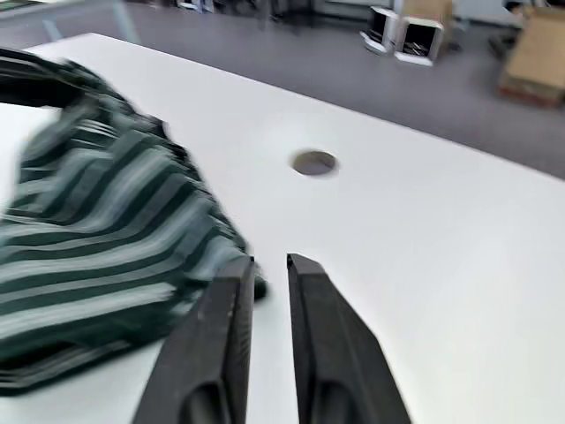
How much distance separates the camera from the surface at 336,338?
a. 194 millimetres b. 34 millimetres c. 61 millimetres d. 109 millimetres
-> c.
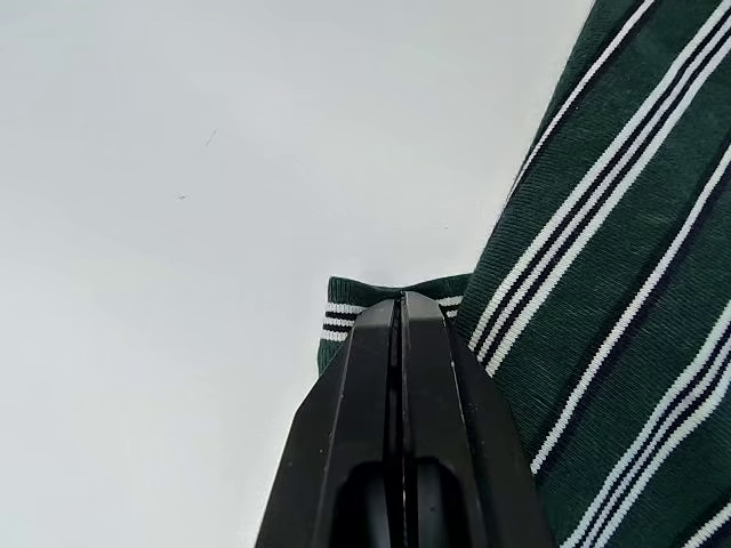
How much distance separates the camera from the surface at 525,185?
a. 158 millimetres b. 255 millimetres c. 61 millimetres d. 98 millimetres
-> d.
